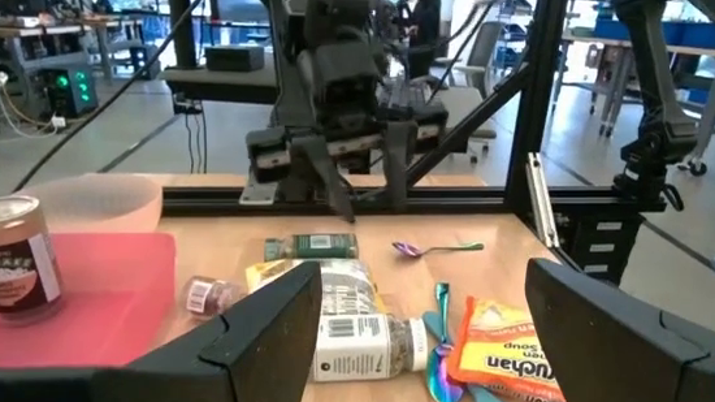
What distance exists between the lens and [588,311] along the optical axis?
0.077m

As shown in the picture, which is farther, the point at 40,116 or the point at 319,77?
the point at 40,116

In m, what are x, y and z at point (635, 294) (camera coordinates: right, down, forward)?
(1.294, 0.437, 1.878)

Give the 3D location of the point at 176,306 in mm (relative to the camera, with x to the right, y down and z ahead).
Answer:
(-190, 111, 452)

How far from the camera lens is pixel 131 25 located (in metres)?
5.132

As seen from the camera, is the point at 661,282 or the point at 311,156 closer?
the point at 311,156

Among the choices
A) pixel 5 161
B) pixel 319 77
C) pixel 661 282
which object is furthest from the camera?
pixel 5 161

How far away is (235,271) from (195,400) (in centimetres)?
48.7

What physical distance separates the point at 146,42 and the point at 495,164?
181.53 inches

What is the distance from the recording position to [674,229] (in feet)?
8.003

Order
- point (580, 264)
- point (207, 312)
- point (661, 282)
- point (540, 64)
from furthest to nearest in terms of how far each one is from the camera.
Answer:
point (661, 282) > point (580, 264) > point (540, 64) > point (207, 312)

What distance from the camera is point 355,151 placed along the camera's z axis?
38.9 cm

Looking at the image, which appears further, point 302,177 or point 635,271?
point 635,271

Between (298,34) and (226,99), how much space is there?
0.612 metres

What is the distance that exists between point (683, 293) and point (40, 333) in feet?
7.826

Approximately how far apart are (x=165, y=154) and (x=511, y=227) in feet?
10.769

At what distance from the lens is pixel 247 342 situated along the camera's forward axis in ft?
0.216

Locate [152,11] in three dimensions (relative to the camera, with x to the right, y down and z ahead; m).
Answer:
(-2.452, -2.281, 5.152)

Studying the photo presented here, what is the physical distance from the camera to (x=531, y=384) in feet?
1.081

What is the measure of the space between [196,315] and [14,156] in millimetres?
3654

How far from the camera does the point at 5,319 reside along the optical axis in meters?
0.411

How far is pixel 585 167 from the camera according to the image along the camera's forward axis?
334.0 centimetres

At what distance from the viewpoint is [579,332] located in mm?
80
